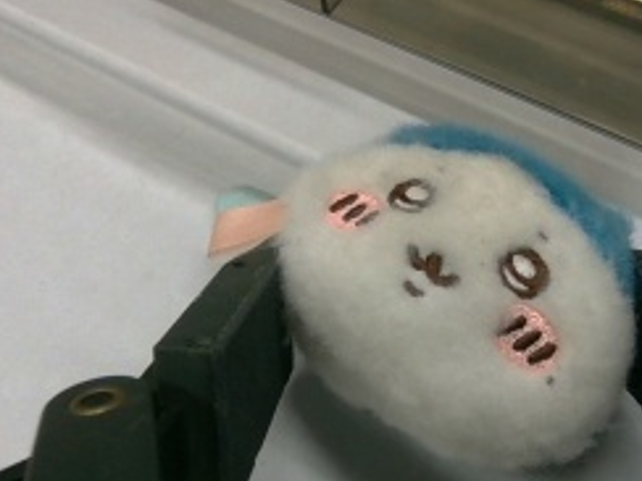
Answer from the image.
I need the width of the small plush toy. [meters] Round it. Answer in JSON. Answer: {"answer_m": 0.05}
Tell me the distance from the viewpoint to the small plush toy. [meters] Round it. Answer in JSON. Answer: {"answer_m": 0.07}
